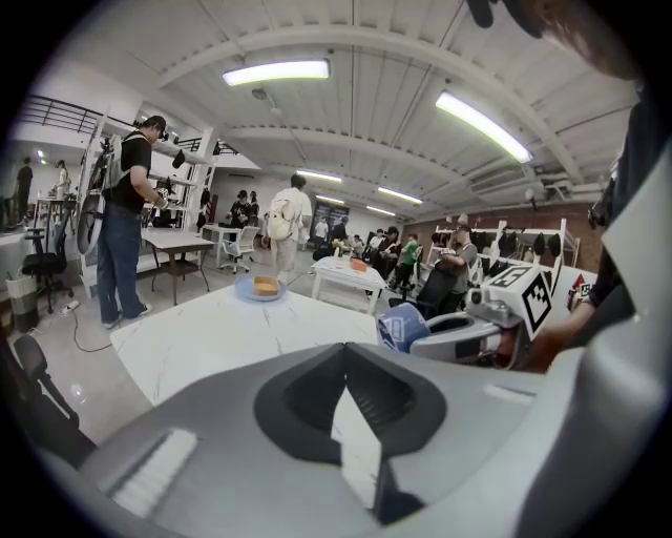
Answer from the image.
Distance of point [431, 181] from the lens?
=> Roughly 313.1 cm from the viewpoint.
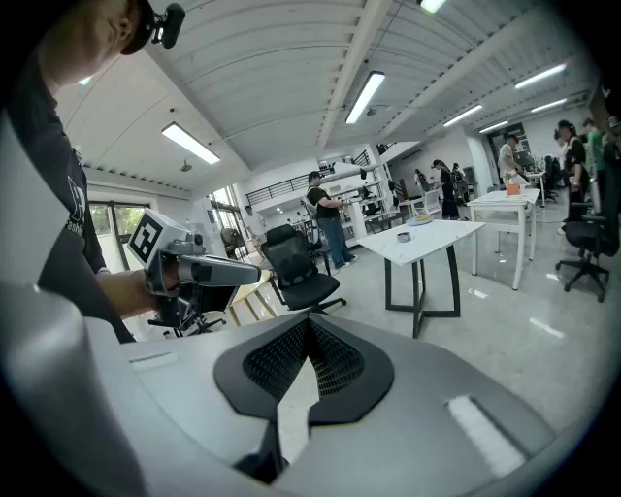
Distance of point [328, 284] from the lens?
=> Roughly 129.9 cm from the viewpoint.
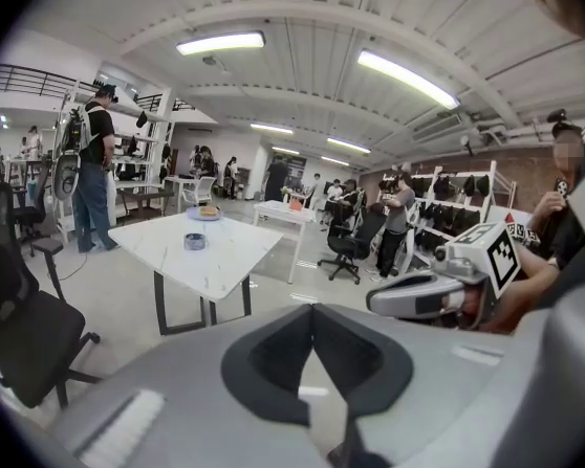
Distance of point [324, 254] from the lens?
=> Roughly 279.3 cm from the viewpoint.
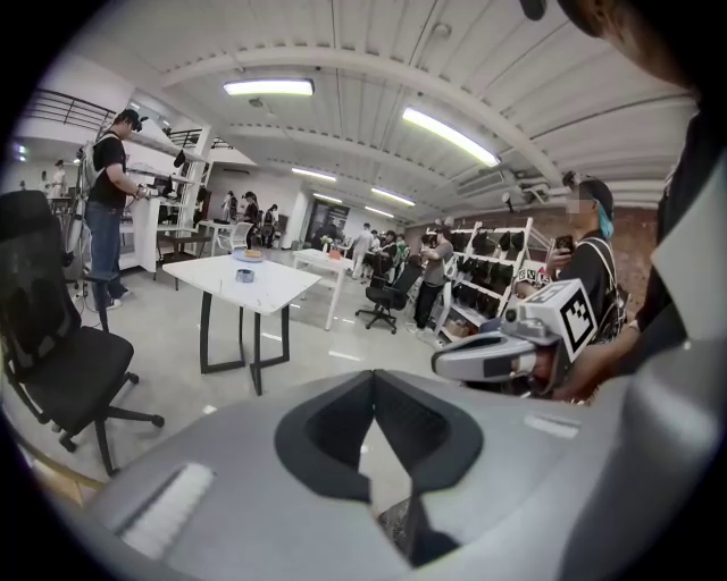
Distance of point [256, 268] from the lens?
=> Roughly 98.0 cm from the viewpoint.
